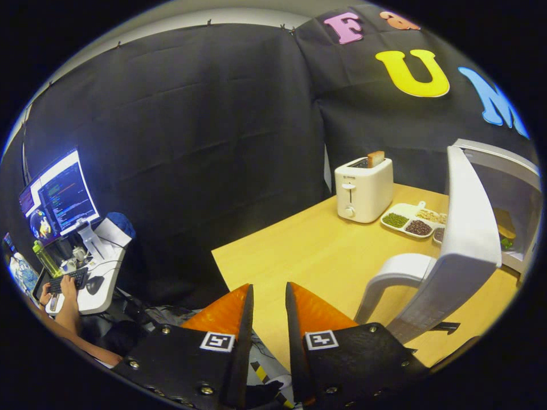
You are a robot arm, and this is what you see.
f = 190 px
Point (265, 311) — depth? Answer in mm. Roughly 283 mm
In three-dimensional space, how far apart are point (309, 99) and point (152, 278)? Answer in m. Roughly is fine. Roughly 1.37 m
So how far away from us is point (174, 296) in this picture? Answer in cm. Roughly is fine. Roughly 83 cm
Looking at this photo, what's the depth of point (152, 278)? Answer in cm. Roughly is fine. Roughly 77 cm
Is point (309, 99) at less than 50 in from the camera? Yes
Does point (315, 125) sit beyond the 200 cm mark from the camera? No
